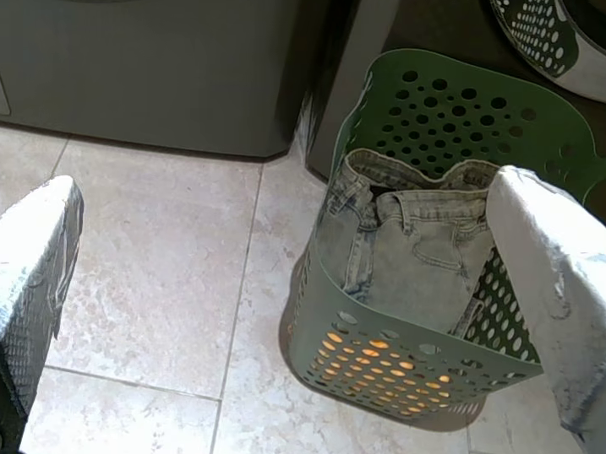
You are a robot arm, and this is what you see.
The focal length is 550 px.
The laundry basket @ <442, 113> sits 30.6 in from the camera.
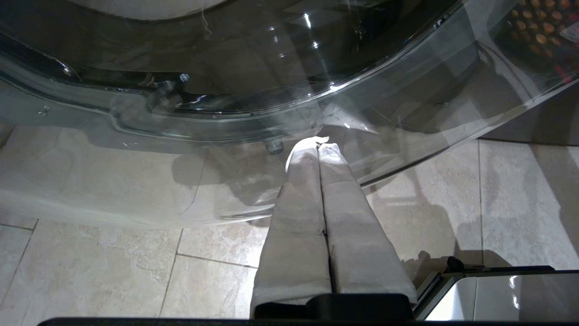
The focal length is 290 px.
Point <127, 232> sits 27.3 in from the camera.
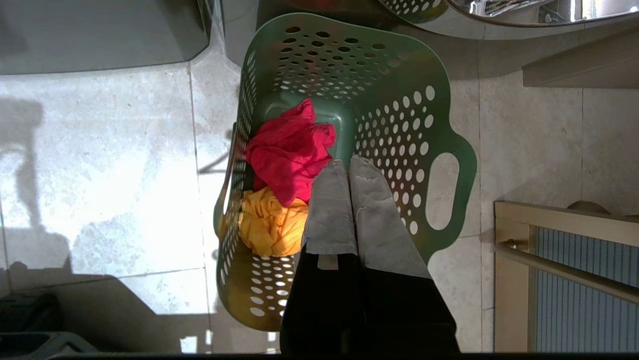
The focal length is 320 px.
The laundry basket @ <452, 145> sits 16.9 in from the camera.
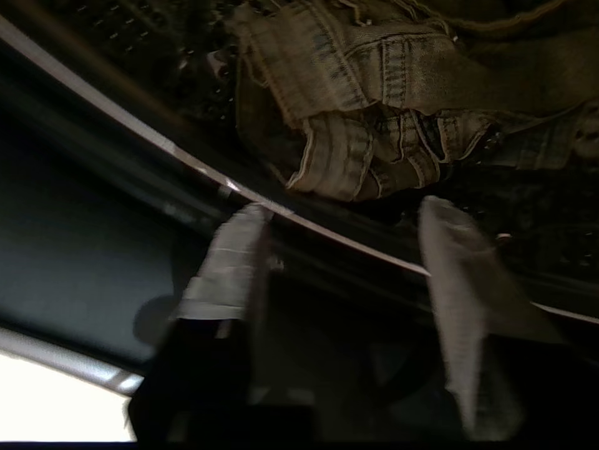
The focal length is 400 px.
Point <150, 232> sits 5.2 in from the camera.
